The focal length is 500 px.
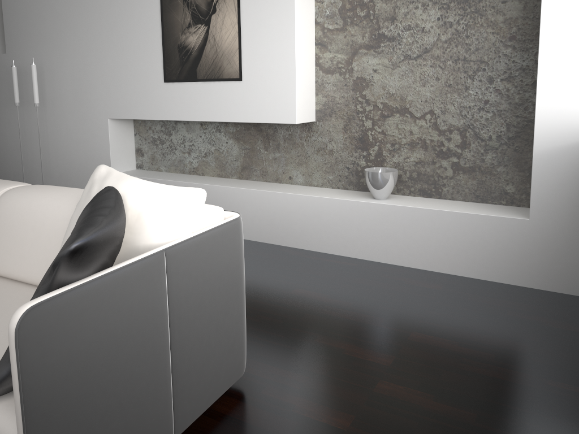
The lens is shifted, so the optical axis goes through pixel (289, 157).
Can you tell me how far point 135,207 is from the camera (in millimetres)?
1605

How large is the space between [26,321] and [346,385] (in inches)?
48.8

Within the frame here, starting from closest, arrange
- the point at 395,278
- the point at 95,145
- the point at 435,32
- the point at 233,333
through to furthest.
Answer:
the point at 233,333 < the point at 395,278 < the point at 435,32 < the point at 95,145

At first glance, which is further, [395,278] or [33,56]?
[33,56]

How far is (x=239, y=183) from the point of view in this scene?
12.6 ft

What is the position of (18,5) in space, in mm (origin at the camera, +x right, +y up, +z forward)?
(-2555, 1430, 4702)

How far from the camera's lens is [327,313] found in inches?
97.6

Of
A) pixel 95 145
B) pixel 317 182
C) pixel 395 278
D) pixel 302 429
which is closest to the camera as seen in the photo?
pixel 302 429

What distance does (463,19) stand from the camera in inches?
119

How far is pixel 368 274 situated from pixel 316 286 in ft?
1.18

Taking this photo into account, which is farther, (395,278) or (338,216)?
(338,216)

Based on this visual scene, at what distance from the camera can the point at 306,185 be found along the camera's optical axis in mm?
3709

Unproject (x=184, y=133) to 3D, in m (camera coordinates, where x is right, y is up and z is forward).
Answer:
(-0.89, 0.21, 4.24)

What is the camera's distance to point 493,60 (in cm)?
296

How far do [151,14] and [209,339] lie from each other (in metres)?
2.94

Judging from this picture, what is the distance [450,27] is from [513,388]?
2.06 m

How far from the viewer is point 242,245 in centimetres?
181

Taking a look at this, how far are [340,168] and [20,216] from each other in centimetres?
213

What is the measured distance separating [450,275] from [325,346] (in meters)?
1.13

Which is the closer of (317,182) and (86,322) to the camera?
(86,322)

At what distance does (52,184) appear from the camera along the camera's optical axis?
15.7ft

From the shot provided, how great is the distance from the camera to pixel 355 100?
11.2ft

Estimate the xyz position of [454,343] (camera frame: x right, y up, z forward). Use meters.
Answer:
(0.72, -0.81, 2.17)
